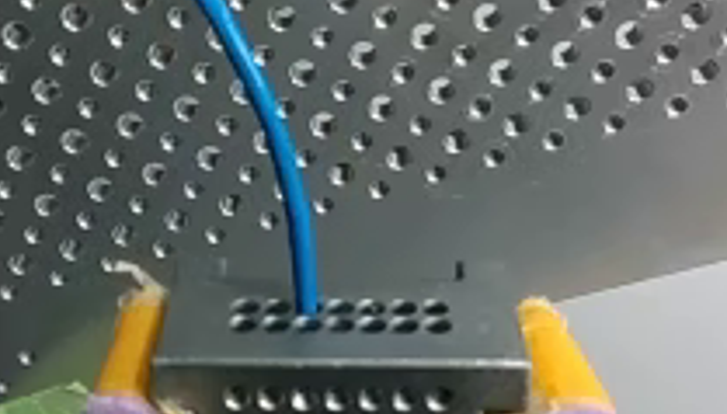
Estimate the distance from the camera to the grey connector near (335, 353).
Approx. 11.0 centimeters.
camera to the spot at pixel (293, 405) distance pls
Approx. 11.2 centimeters.
How far is the spot at pixel (22, 53) from me, looking through this camera?
Approx. 32.3 centimeters.
what depth is the spot at pixel (652, 50) at
Approx. 32.8 centimeters.
How far is the spot at pixel (60, 335) from me, looking through this camera?
Approx. 38.8 centimeters.
Is it the case that the spot at pixel (596, 353) lies farther from the camera than the spot at pixel (495, 328)? (yes/no)
Yes.
How far from the camera would you say the spot at pixel (485, 154) is?
Approx. 34.9 centimeters.
How far off is the grey connector near (335, 353) from the spot at pixel (652, 50)?
Approx. 24.5 centimeters.
